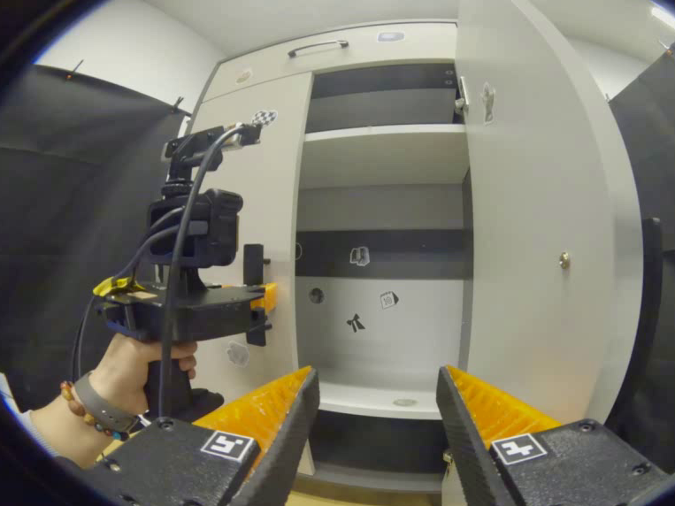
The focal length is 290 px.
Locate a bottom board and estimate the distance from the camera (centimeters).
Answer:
(377, 396), 40.0 centimeters

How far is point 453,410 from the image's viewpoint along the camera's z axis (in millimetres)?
96

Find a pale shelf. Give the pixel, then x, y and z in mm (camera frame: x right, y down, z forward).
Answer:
(386, 153), at (68, -169, 393)

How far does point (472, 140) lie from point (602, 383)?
0.963 ft

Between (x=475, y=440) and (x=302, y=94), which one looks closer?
(x=475, y=440)

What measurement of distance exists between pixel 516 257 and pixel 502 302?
1.80 inches

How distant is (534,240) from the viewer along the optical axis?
0.392 ft

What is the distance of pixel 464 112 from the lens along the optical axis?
285mm

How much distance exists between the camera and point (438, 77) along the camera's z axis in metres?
0.338

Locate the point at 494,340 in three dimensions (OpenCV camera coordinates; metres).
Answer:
(0.122, 0.079, 0.188)

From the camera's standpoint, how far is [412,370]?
53.1cm

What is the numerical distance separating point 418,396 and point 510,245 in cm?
35.7

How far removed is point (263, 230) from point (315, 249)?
0.275 meters

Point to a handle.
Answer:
(319,45)

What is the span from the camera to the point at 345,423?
471 millimetres

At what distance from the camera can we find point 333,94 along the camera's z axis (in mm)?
416

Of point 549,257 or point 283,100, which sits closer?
point 549,257

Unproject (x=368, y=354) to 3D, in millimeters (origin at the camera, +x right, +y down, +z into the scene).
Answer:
(61, 244, 564)

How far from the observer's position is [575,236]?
0.252 ft

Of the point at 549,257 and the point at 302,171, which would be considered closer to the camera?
the point at 549,257
